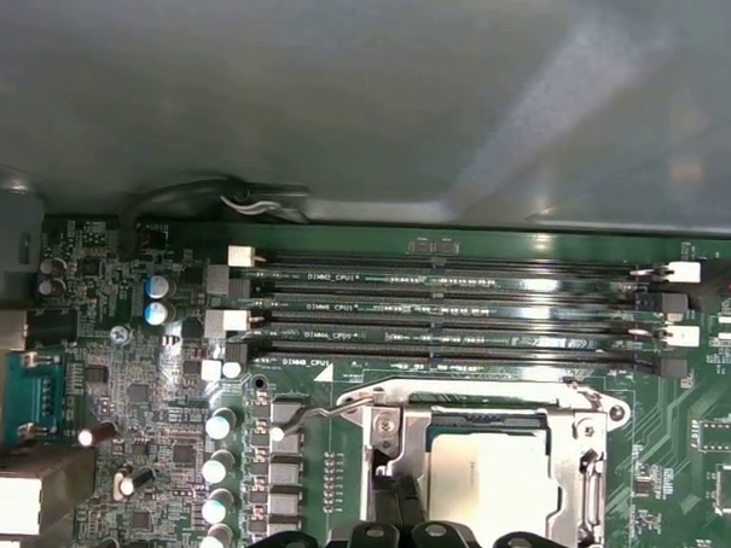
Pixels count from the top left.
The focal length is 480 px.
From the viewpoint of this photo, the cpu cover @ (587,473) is 16.1 centimetres away.
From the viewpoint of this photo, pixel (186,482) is 16.6 centimetres away.
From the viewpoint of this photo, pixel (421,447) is 15.9 centimetres away.
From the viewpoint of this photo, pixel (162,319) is 16.1 centimetres away.
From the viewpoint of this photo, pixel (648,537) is 16.6 centimetres away.
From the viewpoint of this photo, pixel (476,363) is 16.7 centimetres away.
